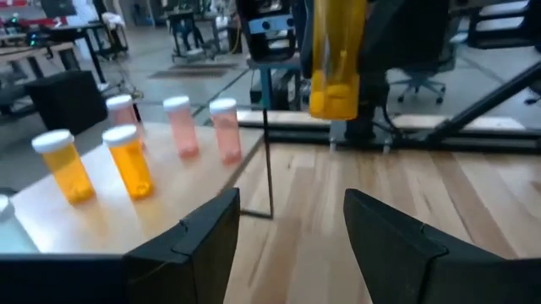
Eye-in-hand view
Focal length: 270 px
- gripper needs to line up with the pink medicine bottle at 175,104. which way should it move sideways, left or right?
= left
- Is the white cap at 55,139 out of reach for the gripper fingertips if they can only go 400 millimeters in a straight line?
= No
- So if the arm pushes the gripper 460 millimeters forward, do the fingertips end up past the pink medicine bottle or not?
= Yes
